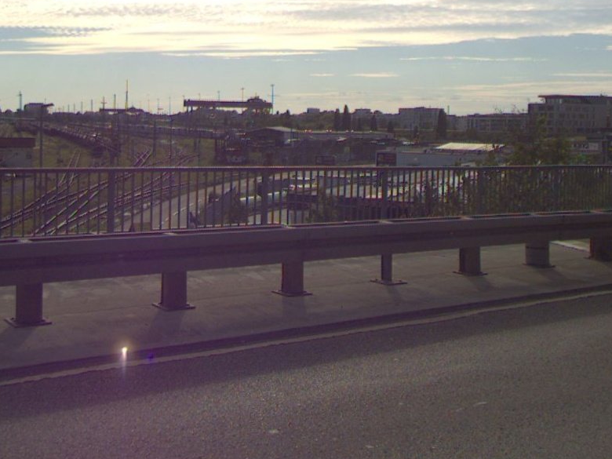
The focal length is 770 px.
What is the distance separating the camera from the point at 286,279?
7.52 m

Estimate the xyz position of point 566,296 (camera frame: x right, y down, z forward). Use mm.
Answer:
(2608, 631, 8582)

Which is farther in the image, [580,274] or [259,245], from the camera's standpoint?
[580,274]

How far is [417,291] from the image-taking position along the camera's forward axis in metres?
8.00

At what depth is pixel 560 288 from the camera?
907 centimetres

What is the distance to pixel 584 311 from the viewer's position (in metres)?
7.95

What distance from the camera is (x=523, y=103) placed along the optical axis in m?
25.6

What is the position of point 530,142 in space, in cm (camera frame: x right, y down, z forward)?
(714, -279, 2649)

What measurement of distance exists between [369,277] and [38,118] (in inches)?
1610

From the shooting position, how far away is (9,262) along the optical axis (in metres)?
5.49

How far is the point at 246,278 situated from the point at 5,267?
295cm

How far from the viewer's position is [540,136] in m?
26.5

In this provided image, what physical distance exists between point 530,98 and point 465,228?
1907cm

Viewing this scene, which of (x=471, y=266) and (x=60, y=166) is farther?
(x=471, y=266)

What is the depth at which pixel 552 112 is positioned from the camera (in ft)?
84.8

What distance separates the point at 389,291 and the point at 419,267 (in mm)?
1484

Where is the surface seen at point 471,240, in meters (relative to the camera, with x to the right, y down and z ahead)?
(1.77, 0.09, 8.97)

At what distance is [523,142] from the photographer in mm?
26599

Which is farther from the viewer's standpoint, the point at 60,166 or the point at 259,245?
the point at 60,166

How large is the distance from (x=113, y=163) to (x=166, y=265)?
3.20m

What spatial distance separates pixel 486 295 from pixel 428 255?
5.97 ft

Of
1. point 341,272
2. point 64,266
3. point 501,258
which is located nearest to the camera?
point 64,266

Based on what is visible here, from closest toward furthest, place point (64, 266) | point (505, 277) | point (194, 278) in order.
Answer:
point (64, 266)
point (194, 278)
point (505, 277)
